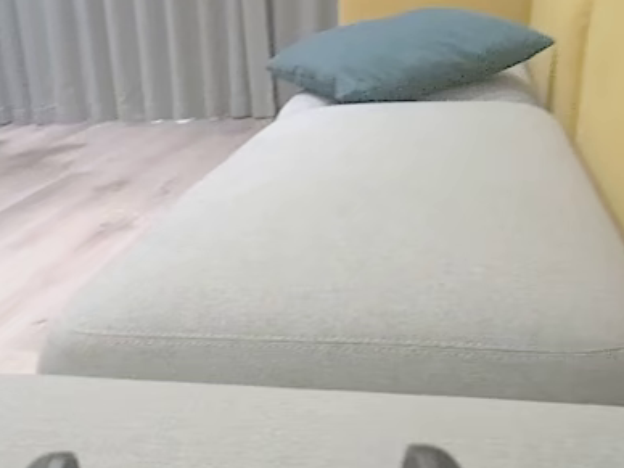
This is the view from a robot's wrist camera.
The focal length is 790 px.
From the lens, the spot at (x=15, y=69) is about 4155 mm away.
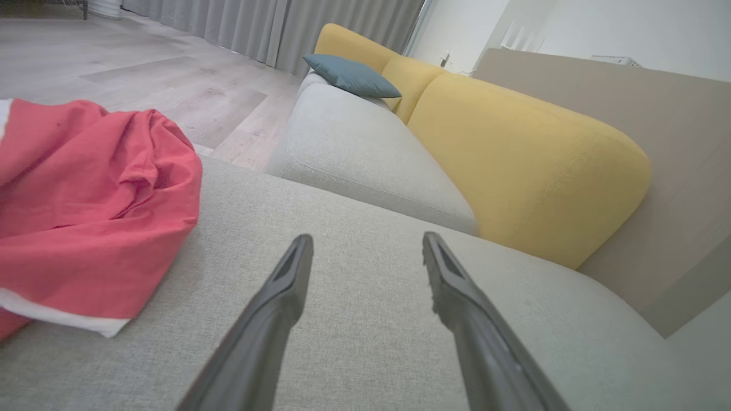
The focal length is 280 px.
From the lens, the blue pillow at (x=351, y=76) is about 1591 mm away.
